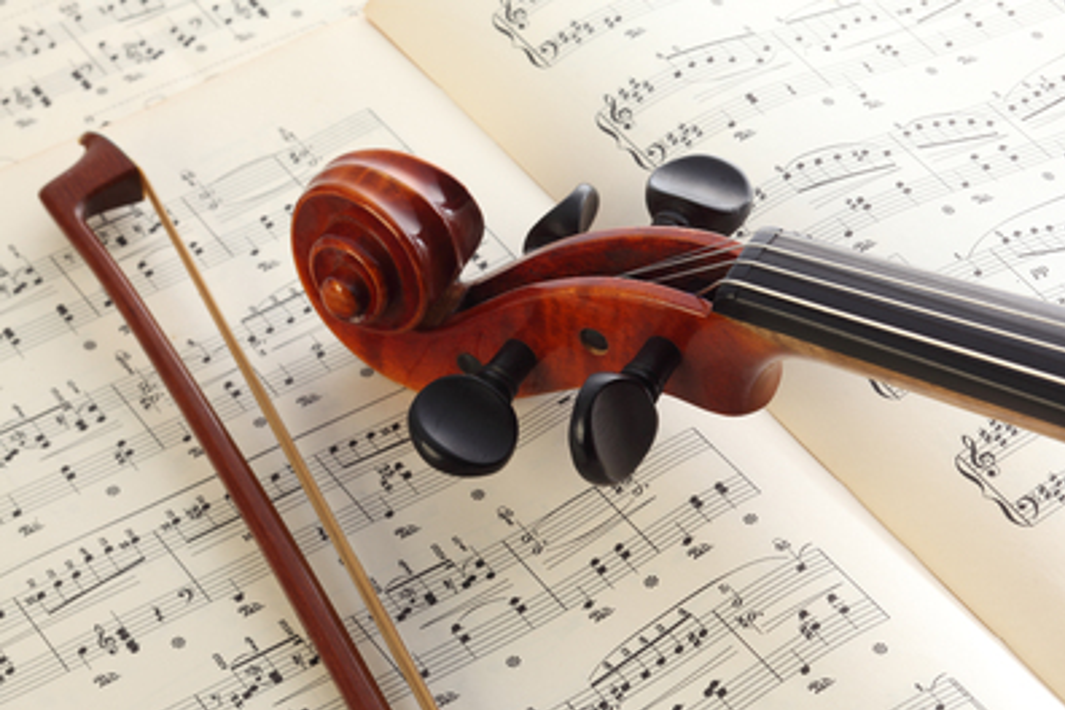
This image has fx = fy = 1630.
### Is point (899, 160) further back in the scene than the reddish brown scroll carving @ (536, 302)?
Yes

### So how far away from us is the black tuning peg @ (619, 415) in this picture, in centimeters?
32.5 cm

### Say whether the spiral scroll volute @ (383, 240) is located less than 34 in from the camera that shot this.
Yes

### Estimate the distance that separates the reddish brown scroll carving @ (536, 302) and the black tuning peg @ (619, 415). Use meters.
0.037 m

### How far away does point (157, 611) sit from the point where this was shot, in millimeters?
360 mm

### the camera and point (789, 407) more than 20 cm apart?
Yes

